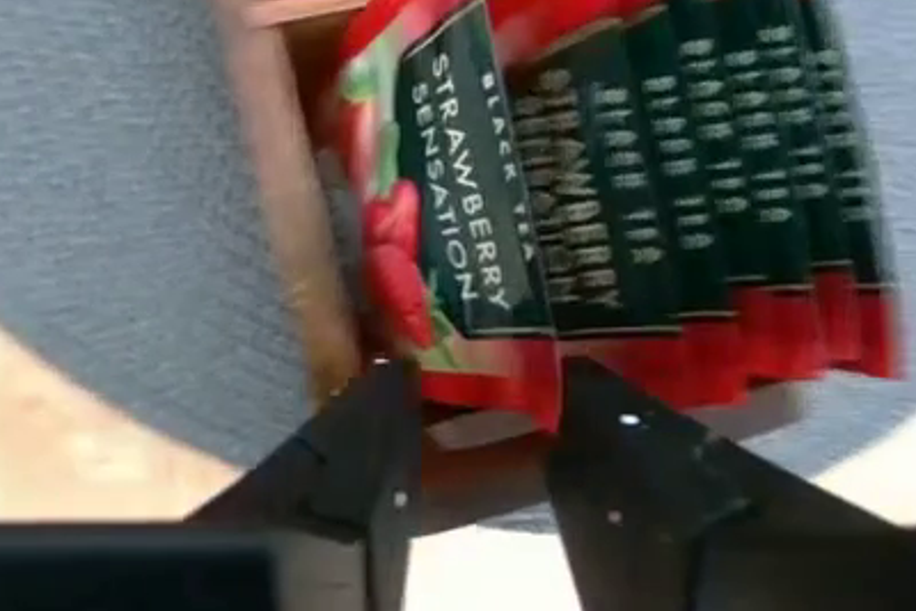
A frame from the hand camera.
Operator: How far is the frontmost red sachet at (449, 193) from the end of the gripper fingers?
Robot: About 0.028 m.
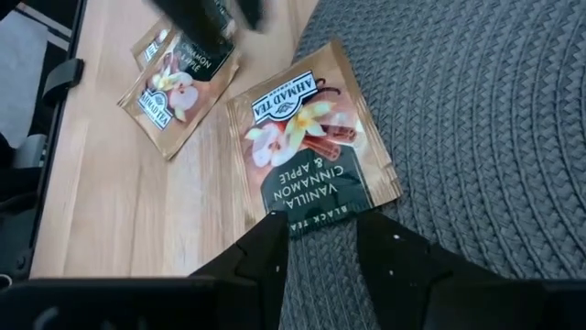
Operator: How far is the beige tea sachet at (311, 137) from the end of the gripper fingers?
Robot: About 0.035 m.
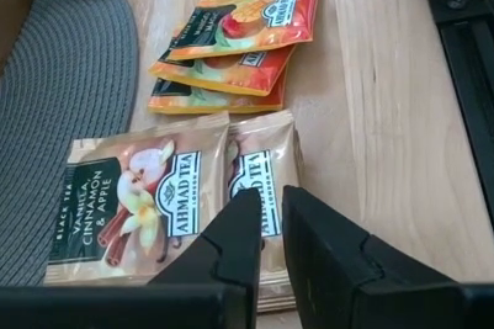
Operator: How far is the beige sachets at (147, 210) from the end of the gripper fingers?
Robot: About 0.054 m.
